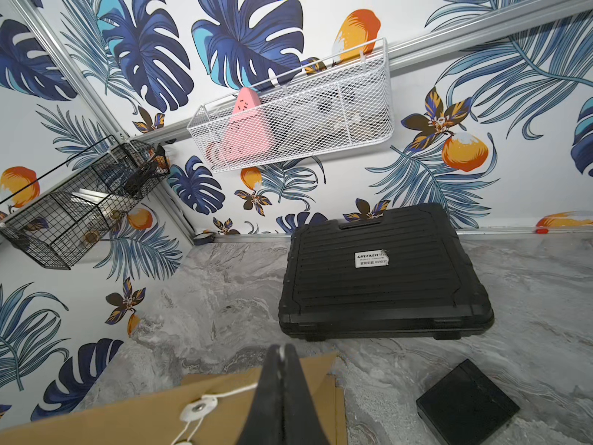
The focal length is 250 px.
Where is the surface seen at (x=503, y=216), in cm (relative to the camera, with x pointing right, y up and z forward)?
(46.9, 1.5, 59.4)

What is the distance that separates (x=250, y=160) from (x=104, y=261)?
1.860 feet

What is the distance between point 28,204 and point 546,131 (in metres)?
1.08

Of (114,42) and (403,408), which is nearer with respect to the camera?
(403,408)

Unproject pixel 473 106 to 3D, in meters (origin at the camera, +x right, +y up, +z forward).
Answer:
(0.323, 0.199, 0.472)

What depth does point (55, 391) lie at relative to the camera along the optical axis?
0.60 metres

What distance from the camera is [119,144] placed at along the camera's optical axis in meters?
0.73

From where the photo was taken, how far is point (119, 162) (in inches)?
28.72

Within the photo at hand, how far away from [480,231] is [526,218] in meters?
0.09

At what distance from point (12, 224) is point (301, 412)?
777mm

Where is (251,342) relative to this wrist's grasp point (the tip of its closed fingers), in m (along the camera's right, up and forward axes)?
(-0.102, -0.209, 0.482)

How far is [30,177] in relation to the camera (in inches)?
22.05

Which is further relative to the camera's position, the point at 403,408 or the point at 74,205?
the point at 74,205

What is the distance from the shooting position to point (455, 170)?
21.92 inches

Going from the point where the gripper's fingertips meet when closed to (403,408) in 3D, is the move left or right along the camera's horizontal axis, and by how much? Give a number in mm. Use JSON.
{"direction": "right", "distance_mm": 174}

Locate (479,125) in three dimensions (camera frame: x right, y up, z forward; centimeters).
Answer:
(34.5, 17.2, 48.8)

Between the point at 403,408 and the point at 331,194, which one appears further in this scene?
the point at 331,194

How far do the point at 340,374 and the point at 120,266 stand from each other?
2.321 ft

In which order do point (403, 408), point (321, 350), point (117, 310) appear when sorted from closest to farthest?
point (403, 408) < point (321, 350) < point (117, 310)

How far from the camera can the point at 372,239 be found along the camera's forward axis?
590 mm

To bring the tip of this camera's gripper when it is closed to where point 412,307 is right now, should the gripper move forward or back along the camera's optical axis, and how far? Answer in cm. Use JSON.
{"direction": "forward", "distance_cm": 35.3}

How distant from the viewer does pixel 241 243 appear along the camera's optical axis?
87.3 centimetres

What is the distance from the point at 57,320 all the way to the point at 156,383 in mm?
308

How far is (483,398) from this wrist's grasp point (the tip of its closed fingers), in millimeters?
413

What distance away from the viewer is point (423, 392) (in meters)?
0.42

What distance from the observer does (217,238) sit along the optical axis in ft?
3.13

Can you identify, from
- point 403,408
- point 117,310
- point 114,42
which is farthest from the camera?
point 117,310
